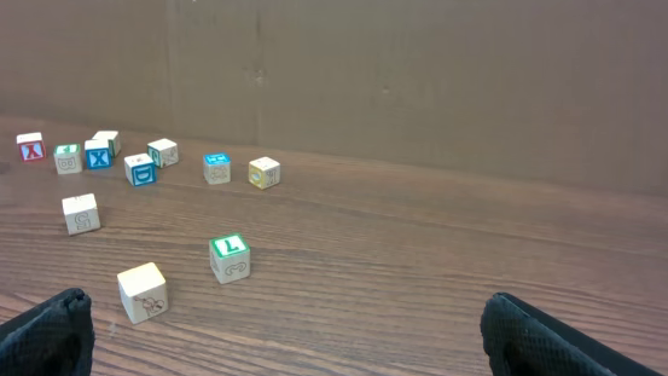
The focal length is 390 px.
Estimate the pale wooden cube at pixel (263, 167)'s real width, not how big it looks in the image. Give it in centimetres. Probably around 4.0cm.
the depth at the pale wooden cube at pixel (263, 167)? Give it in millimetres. The depth is 509mm.
